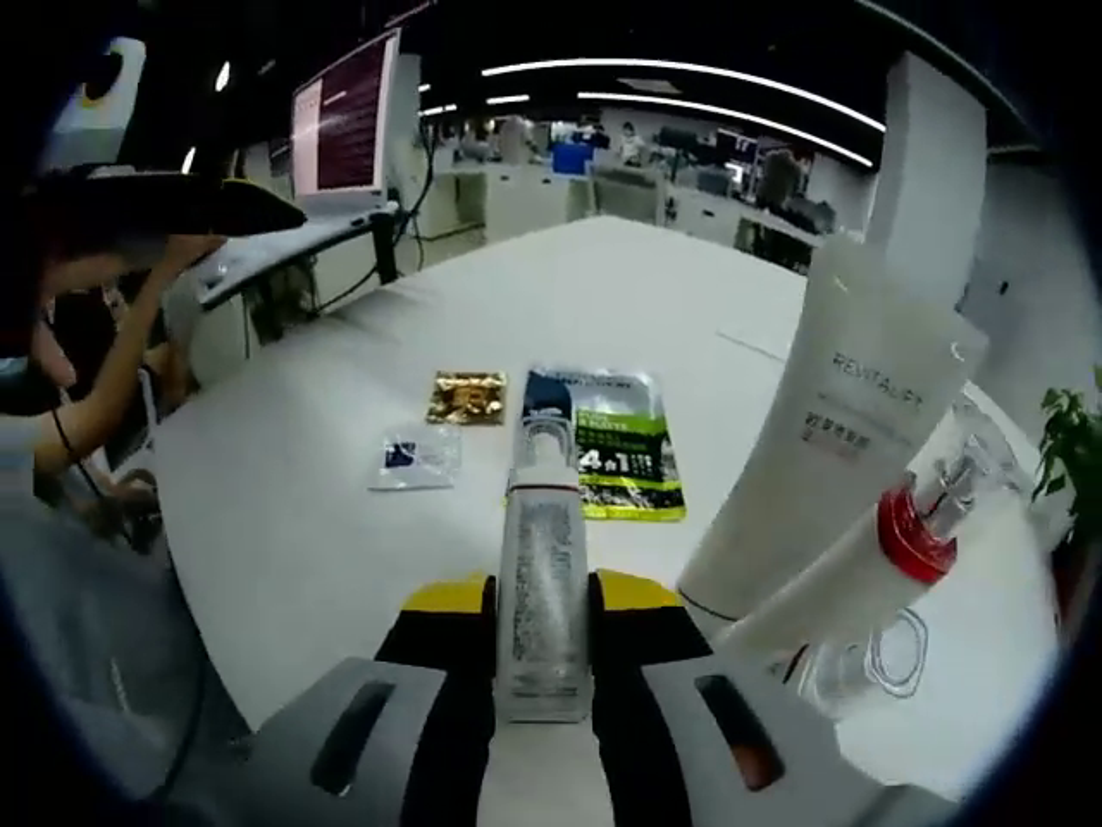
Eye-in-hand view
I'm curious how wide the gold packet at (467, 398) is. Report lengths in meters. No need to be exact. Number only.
0.06

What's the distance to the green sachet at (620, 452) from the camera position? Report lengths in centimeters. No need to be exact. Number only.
26

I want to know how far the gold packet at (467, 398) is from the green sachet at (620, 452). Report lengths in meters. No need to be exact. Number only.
0.13

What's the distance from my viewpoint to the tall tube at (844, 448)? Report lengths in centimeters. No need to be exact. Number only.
8

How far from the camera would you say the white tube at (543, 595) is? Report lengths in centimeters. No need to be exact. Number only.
10

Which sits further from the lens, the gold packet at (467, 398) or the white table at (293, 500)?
gold packet

